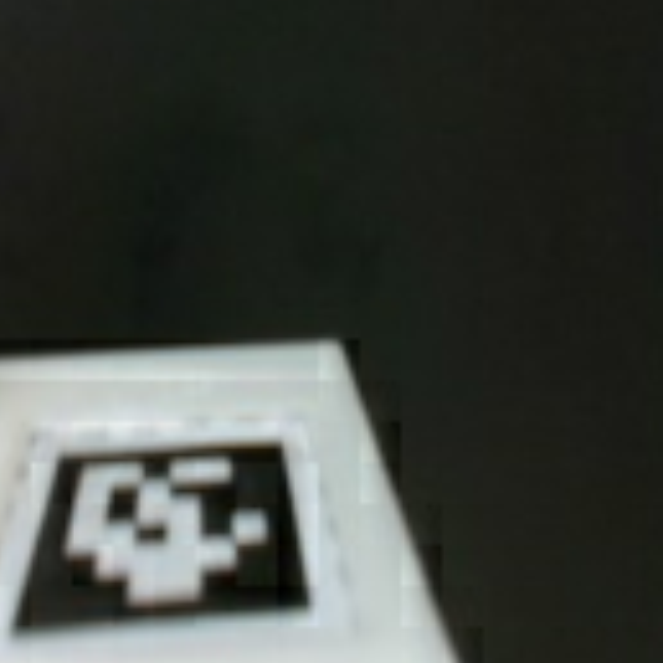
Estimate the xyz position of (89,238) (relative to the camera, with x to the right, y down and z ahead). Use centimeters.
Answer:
(-4.0, -0.9, 13.2)

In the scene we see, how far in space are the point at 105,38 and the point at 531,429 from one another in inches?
3.33

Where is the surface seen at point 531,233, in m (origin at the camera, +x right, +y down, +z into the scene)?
(0.035, -0.010, 0.146)

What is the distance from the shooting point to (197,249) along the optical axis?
136mm

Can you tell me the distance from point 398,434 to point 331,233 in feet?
0.080

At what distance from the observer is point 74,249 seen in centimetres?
13.2

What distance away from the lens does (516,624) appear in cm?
15.8

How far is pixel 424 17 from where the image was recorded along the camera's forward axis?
5.36 inches

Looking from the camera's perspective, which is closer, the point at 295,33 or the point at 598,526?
the point at 295,33

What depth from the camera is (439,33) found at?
0.137m

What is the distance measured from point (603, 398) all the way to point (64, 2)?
102 mm

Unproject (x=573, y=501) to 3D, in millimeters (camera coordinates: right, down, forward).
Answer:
(44, 17, 156)

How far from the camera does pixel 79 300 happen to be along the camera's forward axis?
0.134 metres

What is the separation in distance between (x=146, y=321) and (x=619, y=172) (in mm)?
83

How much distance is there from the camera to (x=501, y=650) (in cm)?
15.9

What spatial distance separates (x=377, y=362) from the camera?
145 millimetres

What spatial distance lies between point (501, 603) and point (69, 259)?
0.284ft

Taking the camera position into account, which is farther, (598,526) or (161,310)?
(598,526)

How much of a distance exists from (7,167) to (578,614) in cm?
11.3

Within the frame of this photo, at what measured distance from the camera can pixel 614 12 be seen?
0.466ft

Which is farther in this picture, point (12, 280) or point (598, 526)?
point (598, 526)
